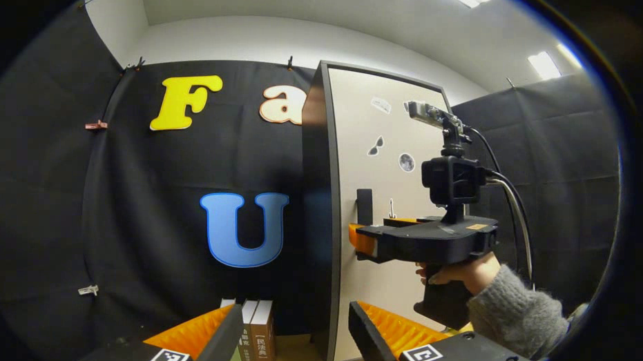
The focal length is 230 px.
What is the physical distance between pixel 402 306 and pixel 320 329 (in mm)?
220

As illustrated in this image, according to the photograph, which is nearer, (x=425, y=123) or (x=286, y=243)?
(x=425, y=123)

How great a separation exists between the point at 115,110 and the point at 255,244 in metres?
0.921

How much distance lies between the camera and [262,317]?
42.0 centimetres

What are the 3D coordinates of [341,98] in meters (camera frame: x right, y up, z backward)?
(0.051, 0.217, -0.482)

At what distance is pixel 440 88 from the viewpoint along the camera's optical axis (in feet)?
1.858

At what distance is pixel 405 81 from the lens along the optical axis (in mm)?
539

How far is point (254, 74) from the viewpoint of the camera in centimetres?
91.4

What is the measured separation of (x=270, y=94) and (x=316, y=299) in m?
0.924

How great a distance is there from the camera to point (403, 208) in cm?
45.5

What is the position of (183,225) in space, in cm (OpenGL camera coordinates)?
(-49.4, -17.6, -66.7)

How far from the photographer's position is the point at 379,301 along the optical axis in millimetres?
407

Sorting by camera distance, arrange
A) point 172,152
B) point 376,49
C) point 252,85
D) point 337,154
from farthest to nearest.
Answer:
point 376,49, point 252,85, point 172,152, point 337,154

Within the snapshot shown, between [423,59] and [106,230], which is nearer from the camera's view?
[106,230]

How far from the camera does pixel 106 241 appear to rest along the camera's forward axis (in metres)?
0.494

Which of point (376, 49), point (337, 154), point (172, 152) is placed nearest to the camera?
point (337, 154)

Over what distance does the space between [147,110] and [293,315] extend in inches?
46.10

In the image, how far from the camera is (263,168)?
2.742 ft

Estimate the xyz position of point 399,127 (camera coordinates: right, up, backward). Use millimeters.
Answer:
(189, 146, -495)

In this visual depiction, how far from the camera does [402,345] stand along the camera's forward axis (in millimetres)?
76

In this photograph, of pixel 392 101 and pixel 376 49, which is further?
pixel 376 49

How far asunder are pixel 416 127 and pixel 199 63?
3.268 ft

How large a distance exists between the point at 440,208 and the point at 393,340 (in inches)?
18.39
